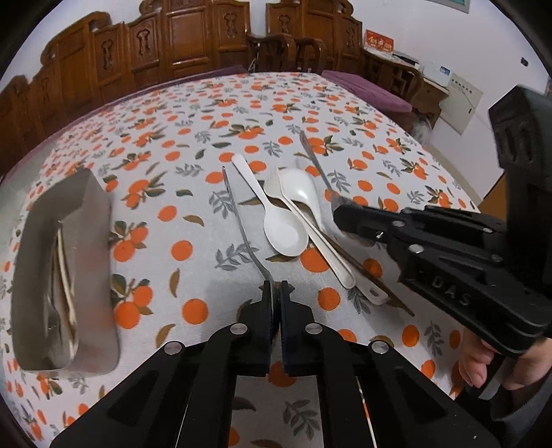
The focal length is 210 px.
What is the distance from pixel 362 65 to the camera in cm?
102.8

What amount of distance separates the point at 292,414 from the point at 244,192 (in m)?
0.207

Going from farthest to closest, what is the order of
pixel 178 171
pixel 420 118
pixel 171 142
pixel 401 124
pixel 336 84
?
pixel 420 118
pixel 401 124
pixel 336 84
pixel 171 142
pixel 178 171

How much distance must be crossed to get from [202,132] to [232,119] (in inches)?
2.33

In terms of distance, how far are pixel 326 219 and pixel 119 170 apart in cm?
28.2

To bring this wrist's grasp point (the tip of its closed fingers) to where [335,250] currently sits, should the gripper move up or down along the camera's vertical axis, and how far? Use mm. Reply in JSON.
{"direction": "up", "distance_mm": 21}

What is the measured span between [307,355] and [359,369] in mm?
22

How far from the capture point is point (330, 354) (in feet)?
0.213

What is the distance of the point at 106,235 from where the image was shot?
0.556 feet

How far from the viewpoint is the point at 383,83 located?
3.150 feet

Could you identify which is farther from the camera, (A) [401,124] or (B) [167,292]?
(A) [401,124]

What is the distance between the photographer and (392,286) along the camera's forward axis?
0.558 ft

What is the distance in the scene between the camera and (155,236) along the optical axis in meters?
0.180

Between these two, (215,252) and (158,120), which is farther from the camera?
(158,120)

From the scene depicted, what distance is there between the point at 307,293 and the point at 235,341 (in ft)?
0.324

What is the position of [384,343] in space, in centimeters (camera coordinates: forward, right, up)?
(6.7, 4.2, -4.2)

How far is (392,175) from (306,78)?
459 millimetres

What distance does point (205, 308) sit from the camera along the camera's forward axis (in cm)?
15.0

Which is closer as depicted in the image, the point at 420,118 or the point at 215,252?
the point at 215,252

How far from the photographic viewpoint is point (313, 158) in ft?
0.856

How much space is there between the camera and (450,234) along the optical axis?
104 mm

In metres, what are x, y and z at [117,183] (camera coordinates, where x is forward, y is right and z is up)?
(0.217, -0.208, 0.067)

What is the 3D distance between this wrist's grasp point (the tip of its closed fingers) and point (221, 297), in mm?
51

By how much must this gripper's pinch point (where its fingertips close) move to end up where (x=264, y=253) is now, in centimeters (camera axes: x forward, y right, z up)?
(5.0, -0.9, 1.9)

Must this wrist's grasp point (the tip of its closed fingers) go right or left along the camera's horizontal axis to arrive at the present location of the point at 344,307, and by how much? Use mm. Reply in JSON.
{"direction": "right", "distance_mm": 56}

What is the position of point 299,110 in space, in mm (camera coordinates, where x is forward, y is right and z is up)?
(346, 45, 231)

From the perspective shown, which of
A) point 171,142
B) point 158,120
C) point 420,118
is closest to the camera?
point 171,142
